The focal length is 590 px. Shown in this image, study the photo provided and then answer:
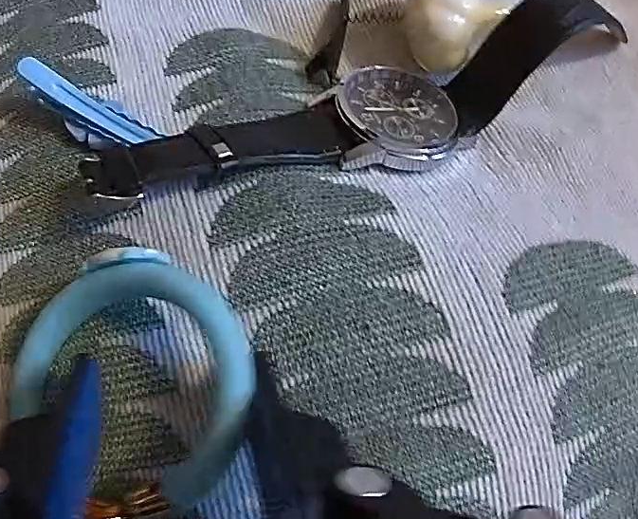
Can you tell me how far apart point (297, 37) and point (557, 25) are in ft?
0.270

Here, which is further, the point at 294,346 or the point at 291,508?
the point at 294,346

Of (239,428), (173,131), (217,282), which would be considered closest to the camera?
(239,428)

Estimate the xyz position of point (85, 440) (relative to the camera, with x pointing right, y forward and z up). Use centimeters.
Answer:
(-3.9, 9.4, -3.2)

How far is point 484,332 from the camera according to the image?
0.131 metres

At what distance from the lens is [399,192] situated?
14.9cm

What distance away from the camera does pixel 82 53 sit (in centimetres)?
16.8

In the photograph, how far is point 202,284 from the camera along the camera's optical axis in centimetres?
12.1

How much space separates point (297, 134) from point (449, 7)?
0.062 metres

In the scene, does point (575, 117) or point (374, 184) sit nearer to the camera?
point (374, 184)

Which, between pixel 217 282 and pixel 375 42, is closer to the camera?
pixel 217 282

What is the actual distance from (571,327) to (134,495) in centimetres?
10.8

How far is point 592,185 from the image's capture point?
0.161 metres

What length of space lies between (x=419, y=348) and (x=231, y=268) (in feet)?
0.153

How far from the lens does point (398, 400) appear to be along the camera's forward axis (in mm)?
124

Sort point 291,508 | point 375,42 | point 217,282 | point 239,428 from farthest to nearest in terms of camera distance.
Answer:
point 375,42, point 217,282, point 239,428, point 291,508

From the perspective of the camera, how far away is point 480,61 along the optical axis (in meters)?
0.164

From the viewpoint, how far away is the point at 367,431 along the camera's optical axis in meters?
0.121

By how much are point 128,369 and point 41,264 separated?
4.0 cm

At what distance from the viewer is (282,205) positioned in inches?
5.56

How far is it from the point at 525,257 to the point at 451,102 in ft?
0.172

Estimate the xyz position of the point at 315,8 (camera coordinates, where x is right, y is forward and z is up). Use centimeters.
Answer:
(0.2, 18.2, 8.2)

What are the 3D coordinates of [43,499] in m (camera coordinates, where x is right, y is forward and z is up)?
(-0.036, 0.070, -0.034)
